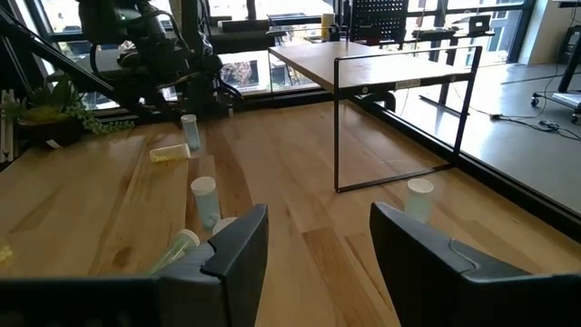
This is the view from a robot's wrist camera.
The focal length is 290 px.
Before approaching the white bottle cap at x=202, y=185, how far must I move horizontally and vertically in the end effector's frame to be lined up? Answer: Left 117 mm, then down 83 mm.
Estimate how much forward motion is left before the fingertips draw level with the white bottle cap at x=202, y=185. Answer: 204 mm.
